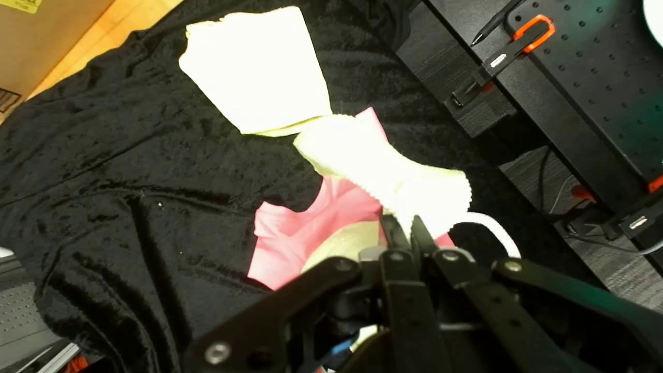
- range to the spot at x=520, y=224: 506mm
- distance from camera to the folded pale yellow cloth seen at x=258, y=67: 521mm
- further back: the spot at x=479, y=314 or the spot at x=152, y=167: the spot at x=152, y=167
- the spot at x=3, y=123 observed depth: 560mm
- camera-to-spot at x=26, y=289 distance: 1274mm
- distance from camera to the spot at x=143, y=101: 551mm
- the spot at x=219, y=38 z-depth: 531mm
